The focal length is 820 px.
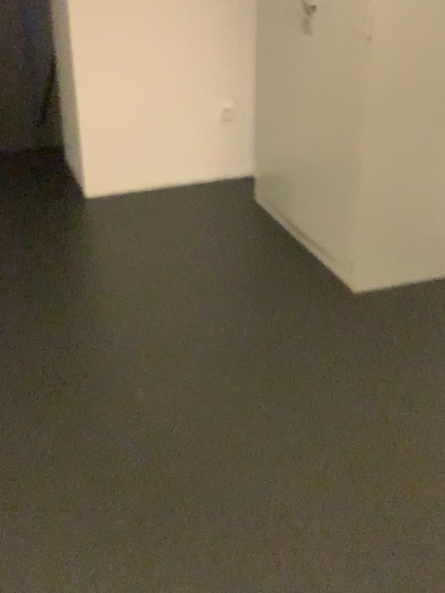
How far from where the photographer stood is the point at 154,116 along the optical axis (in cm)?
384

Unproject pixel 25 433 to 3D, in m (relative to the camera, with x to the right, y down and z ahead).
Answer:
(-0.55, 0.38, 2.27)

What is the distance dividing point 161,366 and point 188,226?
3.62 ft

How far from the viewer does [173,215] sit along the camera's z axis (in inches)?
144

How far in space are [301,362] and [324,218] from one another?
734 millimetres

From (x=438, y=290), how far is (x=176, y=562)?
161cm

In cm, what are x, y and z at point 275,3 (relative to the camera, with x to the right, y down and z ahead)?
(21, -118, 324)

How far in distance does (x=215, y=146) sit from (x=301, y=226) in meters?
0.90

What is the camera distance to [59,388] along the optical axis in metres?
2.47

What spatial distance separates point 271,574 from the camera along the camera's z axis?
6.00 ft

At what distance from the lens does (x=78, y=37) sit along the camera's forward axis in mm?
3534

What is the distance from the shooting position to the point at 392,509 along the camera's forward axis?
2.01 meters

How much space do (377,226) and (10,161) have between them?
7.70ft

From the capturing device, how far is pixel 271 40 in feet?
11.0

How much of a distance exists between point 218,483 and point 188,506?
4.4 inches

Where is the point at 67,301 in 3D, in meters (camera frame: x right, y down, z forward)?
(-0.56, 0.02, 2.94)

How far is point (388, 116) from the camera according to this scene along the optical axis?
2722 mm

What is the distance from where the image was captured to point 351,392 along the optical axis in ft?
8.03
